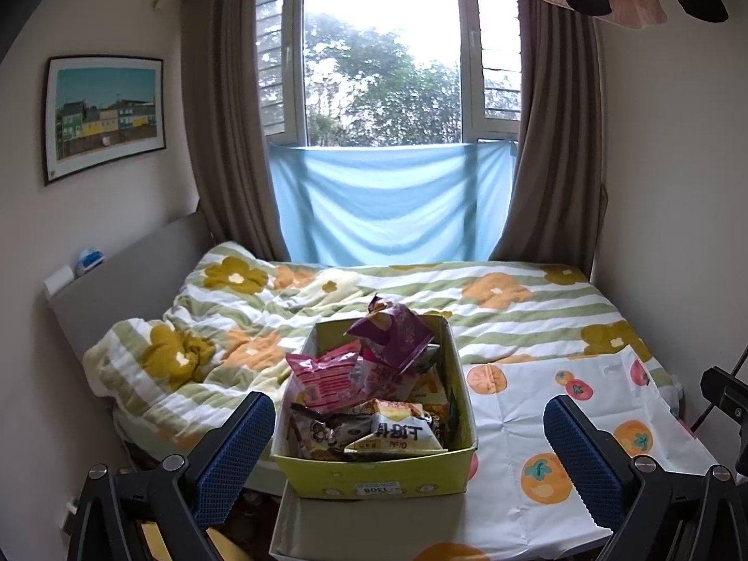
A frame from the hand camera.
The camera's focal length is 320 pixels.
Tell which is farther away: the blue cloth located at column 423, row 204 or the purple packet located at column 391, row 330. Answer: The blue cloth
Tell me how wide the purple packet located at column 391, row 330 is. Answer: 107 mm
Need depth of the green box located at column 443, row 473 from the camera. Answer: 348 mm
